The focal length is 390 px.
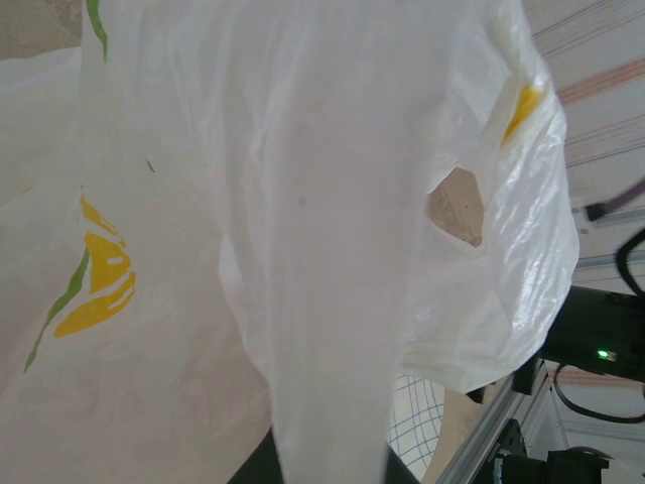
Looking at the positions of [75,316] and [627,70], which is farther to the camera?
[627,70]

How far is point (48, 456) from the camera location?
223mm

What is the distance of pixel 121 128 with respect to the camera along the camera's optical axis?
28.5 centimetres

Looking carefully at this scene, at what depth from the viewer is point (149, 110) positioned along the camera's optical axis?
0.289m

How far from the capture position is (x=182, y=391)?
28.3 cm

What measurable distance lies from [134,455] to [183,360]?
6.6 centimetres

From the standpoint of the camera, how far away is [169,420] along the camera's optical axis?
272 mm

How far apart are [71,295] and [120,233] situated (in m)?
0.053

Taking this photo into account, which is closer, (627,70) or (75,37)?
(75,37)

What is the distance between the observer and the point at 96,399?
244 mm

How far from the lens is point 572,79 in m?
0.652

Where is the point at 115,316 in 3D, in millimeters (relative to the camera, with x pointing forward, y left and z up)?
(263, 137, -52)

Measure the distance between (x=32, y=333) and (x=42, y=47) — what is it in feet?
0.615

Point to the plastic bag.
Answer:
(302, 202)

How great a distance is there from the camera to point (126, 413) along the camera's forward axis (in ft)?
0.835

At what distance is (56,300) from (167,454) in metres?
0.127

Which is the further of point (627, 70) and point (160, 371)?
point (627, 70)

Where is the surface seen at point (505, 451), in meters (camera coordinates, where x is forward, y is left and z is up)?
(0.601, -0.289, -0.327)
